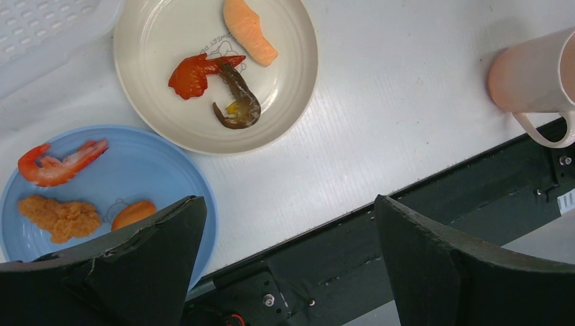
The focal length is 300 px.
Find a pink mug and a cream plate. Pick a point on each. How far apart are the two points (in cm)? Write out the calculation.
Pink mug: pixel (531, 71), depth ≈ 31.1 cm
Cream plate: pixel (168, 30), depth ≈ 29.8 cm
Offset in the image plane ≈ 38.5 cm
Depth offset = 31.1 - 29.8 = 1.3 cm
Distance = √(offset in the image plane² + depth offset²) = √(38.5² + 1.3²) = 38.5 cm
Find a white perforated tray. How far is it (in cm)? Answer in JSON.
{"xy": [47, 26], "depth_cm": 28.0}
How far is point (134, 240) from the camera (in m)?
0.088
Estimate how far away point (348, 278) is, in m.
0.371
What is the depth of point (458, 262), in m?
0.074
